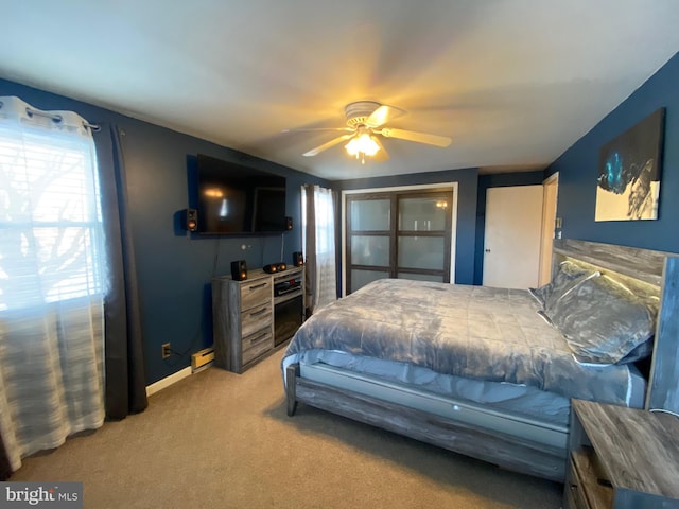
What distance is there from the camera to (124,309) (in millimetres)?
2027

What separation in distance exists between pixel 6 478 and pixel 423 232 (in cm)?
474

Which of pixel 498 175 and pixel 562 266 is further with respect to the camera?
pixel 498 175

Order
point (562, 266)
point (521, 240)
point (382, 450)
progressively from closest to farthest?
point (382, 450) < point (562, 266) < point (521, 240)

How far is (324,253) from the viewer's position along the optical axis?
183 inches

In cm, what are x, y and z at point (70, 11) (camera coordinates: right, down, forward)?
(-109, -99, 112)

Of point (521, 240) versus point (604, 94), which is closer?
point (604, 94)

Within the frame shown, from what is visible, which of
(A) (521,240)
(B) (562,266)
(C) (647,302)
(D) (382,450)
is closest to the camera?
(C) (647,302)

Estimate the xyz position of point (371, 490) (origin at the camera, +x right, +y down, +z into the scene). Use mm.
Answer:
(176, 1281, 1501)

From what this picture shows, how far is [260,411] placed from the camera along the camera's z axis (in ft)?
7.04

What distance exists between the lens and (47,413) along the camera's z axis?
174cm

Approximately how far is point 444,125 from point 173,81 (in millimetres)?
2000

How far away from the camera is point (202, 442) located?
1836mm

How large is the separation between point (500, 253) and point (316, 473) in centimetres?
405

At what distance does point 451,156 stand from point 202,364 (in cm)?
364

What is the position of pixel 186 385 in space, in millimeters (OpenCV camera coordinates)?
(-1394, 1191, 2516)

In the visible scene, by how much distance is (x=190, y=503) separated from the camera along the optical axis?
1429 millimetres

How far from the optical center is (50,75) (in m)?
1.61

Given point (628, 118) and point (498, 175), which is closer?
point (628, 118)

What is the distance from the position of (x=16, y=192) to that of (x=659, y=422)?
3434mm

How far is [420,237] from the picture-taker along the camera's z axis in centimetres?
463

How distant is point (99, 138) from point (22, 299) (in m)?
1.12

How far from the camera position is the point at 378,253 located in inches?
197
